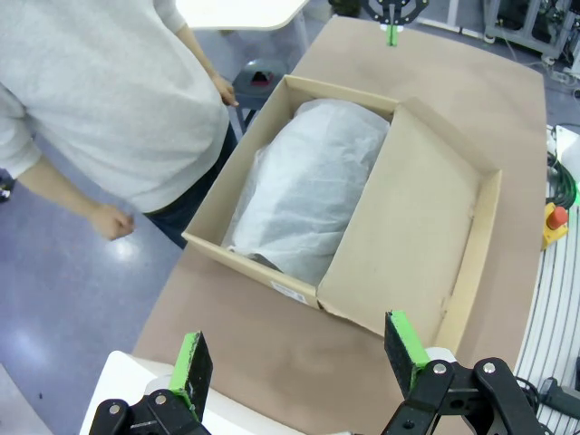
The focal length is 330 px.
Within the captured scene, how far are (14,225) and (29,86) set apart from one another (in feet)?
8.40

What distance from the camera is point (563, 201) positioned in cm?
55.8

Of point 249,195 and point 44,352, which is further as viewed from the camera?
point 44,352

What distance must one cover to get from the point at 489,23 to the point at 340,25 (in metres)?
1.83

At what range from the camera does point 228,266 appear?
551 mm

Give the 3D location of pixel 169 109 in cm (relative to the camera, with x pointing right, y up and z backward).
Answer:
(-23.0, 21.5, -56.9)

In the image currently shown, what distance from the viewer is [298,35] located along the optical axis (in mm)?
1100

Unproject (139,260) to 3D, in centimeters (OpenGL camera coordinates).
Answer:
(-85.0, -21.2, -171.0)

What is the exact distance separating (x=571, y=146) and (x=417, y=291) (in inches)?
24.52

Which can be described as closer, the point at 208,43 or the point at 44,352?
the point at 44,352

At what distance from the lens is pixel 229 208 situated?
54.3 centimetres

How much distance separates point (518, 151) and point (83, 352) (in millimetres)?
2133

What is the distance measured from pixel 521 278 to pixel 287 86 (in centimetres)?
52.9

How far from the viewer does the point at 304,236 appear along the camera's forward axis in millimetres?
448

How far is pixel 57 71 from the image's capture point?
1.261ft

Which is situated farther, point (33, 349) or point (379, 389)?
point (33, 349)

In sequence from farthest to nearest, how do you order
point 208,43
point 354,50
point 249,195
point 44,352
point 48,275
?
point 208,43 > point 48,275 > point 44,352 > point 354,50 > point 249,195

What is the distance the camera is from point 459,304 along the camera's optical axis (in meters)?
0.44

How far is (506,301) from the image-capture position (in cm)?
44.2

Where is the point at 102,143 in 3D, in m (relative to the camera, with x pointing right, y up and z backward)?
(-0.344, 0.145, -0.525)

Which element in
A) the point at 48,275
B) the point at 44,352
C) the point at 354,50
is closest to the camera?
the point at 354,50

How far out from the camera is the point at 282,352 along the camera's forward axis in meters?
0.48

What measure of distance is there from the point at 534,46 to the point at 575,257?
6.839 ft
